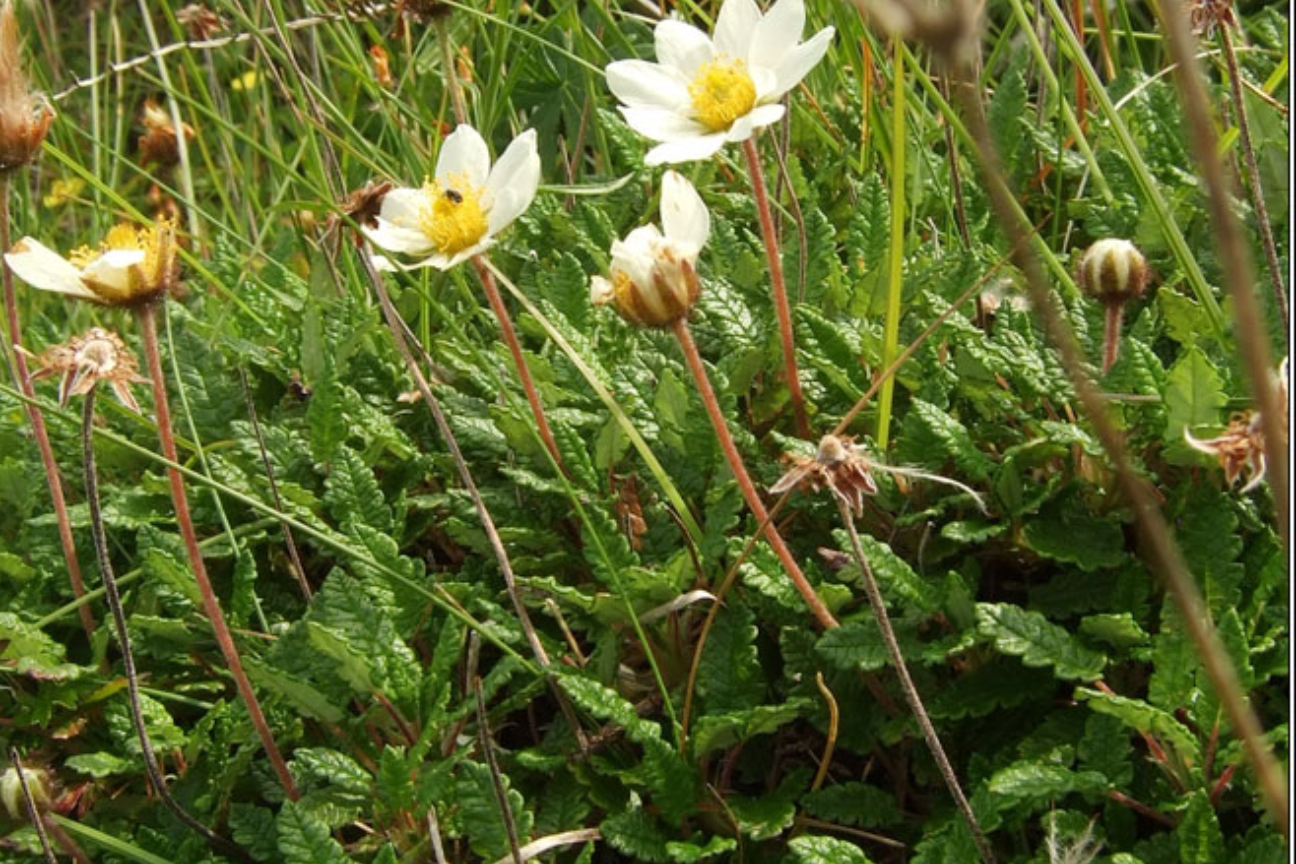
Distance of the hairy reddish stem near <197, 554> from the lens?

Looks like 30.7 cm.

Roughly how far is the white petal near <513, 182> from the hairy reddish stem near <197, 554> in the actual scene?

~6.7 cm

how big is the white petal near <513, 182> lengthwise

Looks like 1.5 cm.

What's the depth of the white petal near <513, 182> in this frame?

Roughly 32.2 cm from the viewpoint.

